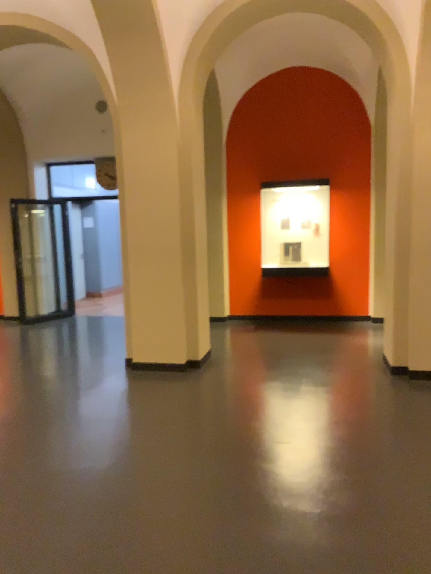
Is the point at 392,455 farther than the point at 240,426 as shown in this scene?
No

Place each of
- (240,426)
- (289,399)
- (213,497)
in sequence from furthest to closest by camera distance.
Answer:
(289,399) > (240,426) > (213,497)

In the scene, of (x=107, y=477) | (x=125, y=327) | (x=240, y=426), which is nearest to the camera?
(x=107, y=477)

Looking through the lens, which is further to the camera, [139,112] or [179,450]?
[139,112]

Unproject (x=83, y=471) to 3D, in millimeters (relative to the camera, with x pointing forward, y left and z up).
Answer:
(2939, 800, -1158)

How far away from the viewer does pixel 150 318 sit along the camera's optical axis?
16.1 feet

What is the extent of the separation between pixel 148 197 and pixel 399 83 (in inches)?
99.0

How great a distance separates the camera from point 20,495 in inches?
105

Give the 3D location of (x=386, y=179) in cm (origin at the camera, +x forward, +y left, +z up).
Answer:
(448, -159, 94)

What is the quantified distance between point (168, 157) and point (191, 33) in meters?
1.12

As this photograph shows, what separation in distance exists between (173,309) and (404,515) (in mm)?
3016

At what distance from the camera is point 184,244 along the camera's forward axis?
4.91 m

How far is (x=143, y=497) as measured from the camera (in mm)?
2629

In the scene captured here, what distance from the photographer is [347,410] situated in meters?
3.77

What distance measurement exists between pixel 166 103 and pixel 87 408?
287 centimetres

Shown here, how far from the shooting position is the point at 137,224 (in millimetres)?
4742

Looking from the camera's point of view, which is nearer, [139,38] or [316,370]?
[139,38]

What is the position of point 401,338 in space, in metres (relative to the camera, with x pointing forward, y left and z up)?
(4.57, -1.77, -0.55)

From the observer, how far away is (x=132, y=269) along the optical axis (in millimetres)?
4797

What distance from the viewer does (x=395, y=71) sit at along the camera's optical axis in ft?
14.0

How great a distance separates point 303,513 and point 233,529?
37 cm

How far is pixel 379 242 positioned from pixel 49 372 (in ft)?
11.5

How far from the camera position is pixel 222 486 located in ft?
8.92
